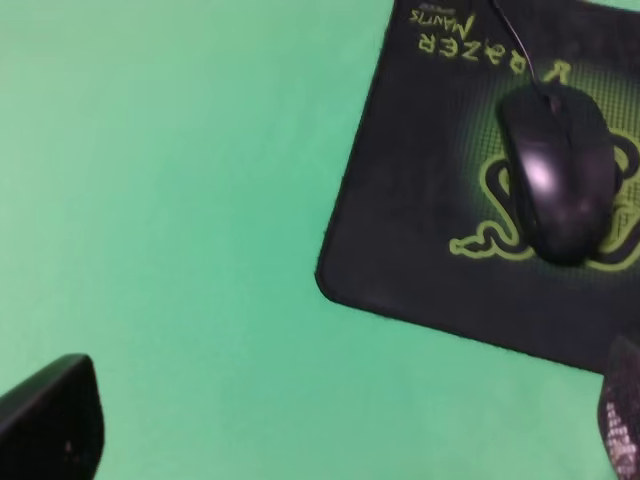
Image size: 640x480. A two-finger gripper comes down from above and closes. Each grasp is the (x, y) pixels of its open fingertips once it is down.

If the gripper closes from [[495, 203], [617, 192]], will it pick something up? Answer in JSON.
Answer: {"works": true}

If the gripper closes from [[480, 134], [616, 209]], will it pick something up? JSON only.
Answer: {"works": true}

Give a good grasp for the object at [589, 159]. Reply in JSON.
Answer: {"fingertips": [[487, 176], [617, 169]]}

